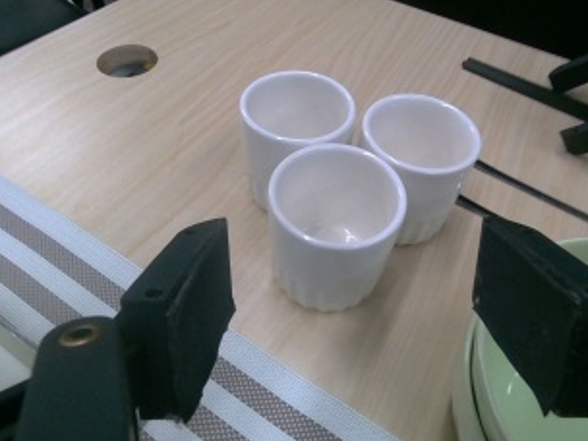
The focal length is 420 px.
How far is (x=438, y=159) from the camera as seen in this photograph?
0.25 metres

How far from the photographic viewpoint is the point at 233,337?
0.22 metres

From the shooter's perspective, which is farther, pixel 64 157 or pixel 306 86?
pixel 64 157

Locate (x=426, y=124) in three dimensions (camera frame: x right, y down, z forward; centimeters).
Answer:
(7.8, -5.6, 24.2)

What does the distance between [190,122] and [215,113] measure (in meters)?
0.02

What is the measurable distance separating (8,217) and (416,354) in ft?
0.82

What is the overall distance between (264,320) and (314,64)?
0.804 ft

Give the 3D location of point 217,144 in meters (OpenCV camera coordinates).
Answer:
(-0.055, -0.055, 0.307)

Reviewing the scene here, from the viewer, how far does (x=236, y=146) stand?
30.6 cm

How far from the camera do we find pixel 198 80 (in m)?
0.35

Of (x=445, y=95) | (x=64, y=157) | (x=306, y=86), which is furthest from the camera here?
(x=445, y=95)

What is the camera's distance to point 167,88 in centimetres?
34.4

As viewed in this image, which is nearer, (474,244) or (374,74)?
(474,244)

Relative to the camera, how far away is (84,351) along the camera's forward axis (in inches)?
2.48

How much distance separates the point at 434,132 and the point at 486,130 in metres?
0.12

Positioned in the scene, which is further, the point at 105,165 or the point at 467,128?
the point at 105,165

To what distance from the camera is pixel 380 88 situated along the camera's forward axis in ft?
1.17

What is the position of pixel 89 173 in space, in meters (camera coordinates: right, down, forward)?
(-0.135, -0.031, 0.285)

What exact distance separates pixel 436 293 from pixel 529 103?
0.728 feet

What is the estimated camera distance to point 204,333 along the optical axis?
81 millimetres

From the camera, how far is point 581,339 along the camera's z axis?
2.58 inches

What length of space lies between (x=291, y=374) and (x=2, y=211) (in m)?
0.20

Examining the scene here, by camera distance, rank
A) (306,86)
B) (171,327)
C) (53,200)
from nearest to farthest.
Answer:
(171,327), (306,86), (53,200)
